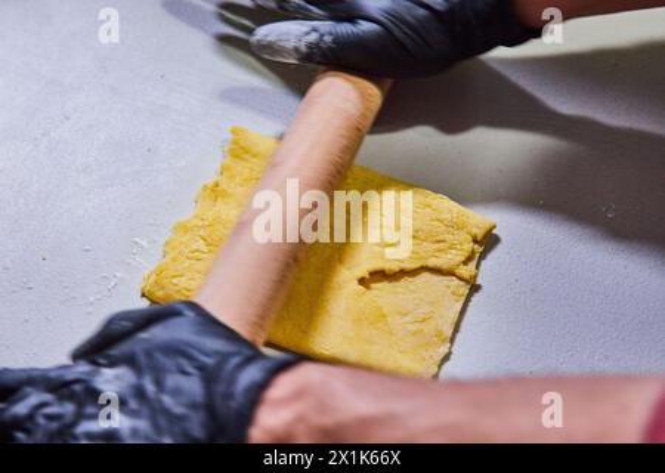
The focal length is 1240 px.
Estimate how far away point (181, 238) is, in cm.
98.0
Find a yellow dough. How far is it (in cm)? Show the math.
Location: (342, 275)
Edges: (176, 228), (463, 305)
Size in the image = sqrt((463 - 176)^2 + (305 - 228)^2) = 297 px
Actual size ≈ 23.3 cm
Depth = focal length * actual size / size in the image = 1240 * 23.3 / 297 = 97.3 cm
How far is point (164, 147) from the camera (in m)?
1.05
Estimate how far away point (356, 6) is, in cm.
98.3
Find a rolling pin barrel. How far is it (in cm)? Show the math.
Location: (314, 169)
Edges: (225, 322), (355, 77)
Size in the image = sqrt((355 - 225)^2 + (322 - 77)^2) = 277 px
Actual size ≈ 20.7 cm
Depth = focal length * actual size / size in the image = 1240 * 20.7 / 277 = 92.7 cm
